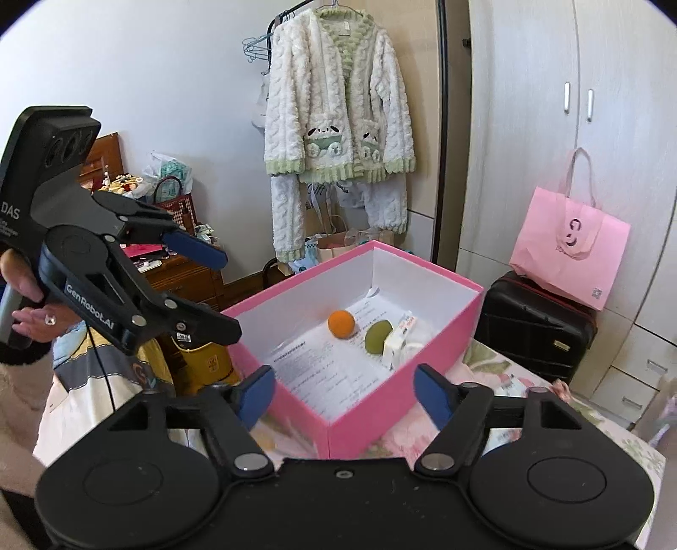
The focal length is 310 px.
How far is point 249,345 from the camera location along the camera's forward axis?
1.339ft

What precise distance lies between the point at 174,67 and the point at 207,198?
0.69 metres

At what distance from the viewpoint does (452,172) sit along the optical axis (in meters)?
1.16

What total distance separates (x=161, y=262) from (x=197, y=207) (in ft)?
1.44

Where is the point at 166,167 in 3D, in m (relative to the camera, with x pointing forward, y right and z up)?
(1.100, -0.754, 0.562)

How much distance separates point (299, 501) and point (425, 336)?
389 mm

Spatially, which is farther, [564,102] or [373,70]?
[373,70]

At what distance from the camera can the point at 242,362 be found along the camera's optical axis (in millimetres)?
346

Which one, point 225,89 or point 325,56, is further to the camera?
point 225,89

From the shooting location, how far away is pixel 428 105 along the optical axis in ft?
3.32

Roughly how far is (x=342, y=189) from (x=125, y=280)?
1.42m

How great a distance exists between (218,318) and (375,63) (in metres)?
1.13

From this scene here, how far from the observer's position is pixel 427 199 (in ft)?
4.04

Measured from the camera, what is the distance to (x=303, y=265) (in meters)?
1.46

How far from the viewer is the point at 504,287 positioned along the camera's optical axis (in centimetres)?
84.4

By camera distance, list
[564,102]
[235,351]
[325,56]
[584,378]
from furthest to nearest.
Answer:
[584,378]
[325,56]
[564,102]
[235,351]

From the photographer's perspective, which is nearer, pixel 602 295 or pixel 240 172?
pixel 602 295

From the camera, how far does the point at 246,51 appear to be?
0.97m

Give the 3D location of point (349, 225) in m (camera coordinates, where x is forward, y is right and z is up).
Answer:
(1.672, 0.033, 0.401)

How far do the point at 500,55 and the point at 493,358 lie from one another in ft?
2.93

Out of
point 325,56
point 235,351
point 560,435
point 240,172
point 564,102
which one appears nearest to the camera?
point 560,435

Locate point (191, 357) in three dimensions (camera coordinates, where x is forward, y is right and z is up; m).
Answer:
(1.134, -0.601, -0.226)

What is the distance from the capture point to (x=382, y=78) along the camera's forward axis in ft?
3.00
